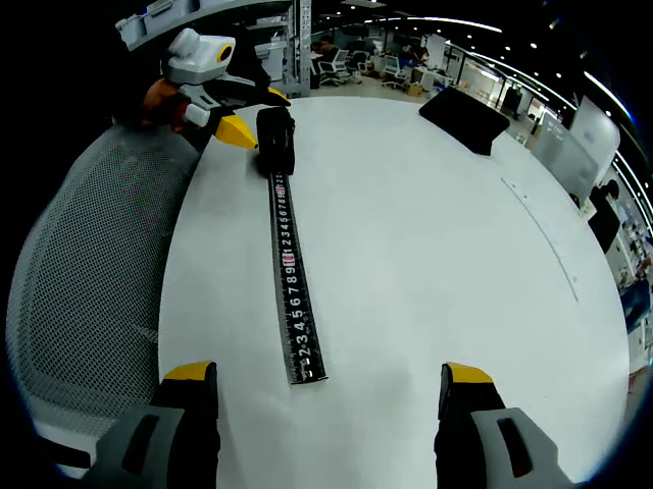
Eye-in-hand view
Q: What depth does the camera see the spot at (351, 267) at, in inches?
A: 7.4in
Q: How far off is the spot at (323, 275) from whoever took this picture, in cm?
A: 18.3cm
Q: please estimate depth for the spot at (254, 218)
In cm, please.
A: 21.6cm
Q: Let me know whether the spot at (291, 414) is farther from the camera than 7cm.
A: Yes
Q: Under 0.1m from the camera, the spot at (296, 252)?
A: No
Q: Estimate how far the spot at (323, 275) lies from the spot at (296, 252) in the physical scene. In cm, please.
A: 3.3cm
